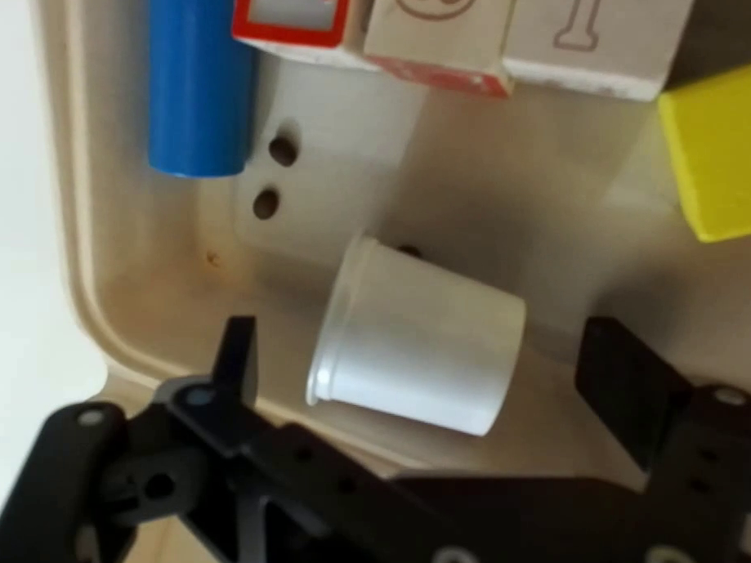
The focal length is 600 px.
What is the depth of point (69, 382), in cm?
28.0
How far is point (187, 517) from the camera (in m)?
0.116
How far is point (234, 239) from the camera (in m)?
0.207
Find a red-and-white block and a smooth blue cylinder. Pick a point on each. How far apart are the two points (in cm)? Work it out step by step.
Red-and-white block: at (296, 20), depth: about 13.9 cm
Smooth blue cylinder: at (202, 64), depth: about 16.5 cm
Offset in the image plane: about 2.6 cm
Depth offset = 16.5 - 13.9 = 2.6 cm
Distance = sqrt(offset in the image plane^2 + depth offset^2) = sqrt(2.6^2 + 2.6^2) = 3.7 cm
